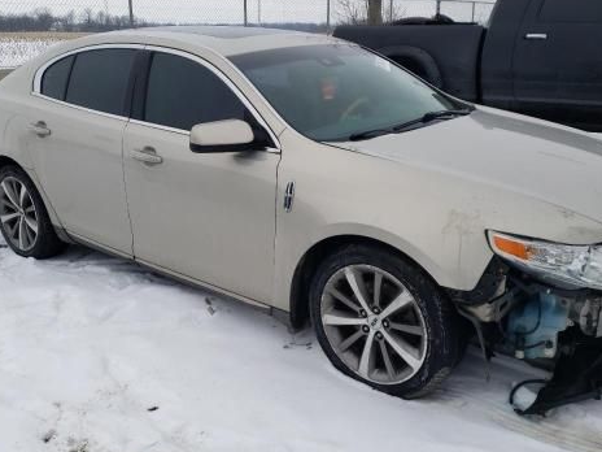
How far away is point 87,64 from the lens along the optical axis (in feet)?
13.9

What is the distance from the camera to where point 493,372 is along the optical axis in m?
3.24

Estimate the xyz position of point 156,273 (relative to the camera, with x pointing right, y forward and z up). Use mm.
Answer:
(-941, 4254, -308)

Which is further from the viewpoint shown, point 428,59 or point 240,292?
point 428,59

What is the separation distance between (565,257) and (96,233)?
285cm

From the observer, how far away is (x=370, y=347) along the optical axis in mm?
3023

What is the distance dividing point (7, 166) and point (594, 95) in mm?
5259

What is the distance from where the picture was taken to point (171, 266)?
374 centimetres

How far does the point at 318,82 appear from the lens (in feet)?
11.8

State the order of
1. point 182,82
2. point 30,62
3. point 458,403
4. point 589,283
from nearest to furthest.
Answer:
point 589,283 → point 458,403 → point 182,82 → point 30,62

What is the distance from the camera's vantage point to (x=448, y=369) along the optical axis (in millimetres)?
2815

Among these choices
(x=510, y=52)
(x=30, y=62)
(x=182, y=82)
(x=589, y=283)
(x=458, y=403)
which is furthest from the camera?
(x=510, y=52)

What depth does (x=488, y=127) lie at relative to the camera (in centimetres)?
351

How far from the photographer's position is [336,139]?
10.4 ft

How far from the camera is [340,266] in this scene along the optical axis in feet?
9.79

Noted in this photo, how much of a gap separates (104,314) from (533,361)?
240 centimetres

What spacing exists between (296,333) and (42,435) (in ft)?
4.55

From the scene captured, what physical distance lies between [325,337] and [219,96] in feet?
4.54

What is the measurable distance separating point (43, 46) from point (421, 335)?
15.4 metres

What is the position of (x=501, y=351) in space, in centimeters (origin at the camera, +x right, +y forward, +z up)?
(84, 272, -53)

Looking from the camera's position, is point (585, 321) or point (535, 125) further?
point (535, 125)

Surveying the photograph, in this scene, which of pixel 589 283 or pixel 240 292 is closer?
pixel 589 283

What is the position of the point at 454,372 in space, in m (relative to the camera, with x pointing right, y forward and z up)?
(0.77, 3.24, -0.73)
